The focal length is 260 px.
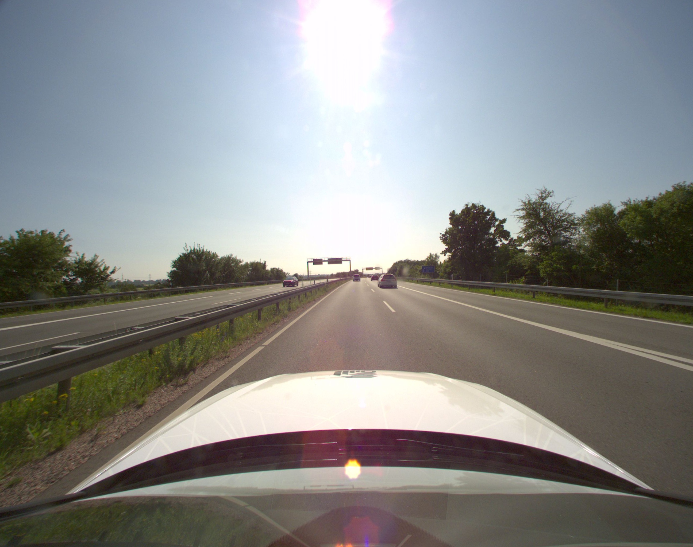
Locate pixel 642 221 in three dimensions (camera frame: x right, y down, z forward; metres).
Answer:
(12.04, -2.06, 10.75)

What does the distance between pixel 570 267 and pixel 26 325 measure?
25012mm

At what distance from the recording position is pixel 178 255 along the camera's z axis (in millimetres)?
35487

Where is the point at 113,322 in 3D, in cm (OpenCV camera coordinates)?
(-959, 200, 1046)

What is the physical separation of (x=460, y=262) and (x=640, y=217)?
57.1 feet

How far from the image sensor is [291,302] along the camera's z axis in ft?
43.9

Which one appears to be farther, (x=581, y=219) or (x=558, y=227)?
(x=558, y=227)

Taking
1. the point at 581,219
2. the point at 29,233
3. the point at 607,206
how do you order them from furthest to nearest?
1. the point at 29,233
2. the point at 581,219
3. the point at 607,206

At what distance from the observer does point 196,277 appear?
35141 mm

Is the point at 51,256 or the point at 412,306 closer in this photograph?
the point at 412,306

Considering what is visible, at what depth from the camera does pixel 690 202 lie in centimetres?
919

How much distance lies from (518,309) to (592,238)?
6.84 meters

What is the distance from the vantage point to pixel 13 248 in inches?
691

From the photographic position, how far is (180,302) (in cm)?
1799

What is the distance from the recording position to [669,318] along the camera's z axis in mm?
8261

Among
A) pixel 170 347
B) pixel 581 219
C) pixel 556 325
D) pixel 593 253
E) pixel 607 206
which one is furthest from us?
pixel 593 253

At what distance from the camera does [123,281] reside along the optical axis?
106 ft

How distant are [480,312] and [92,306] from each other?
23716mm

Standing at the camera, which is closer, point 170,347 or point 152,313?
point 170,347

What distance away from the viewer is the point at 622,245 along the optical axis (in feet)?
40.7

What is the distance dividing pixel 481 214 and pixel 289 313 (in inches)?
1061

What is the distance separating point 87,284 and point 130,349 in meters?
26.4

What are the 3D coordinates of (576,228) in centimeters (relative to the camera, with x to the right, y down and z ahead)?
(1430, -272, 1644)
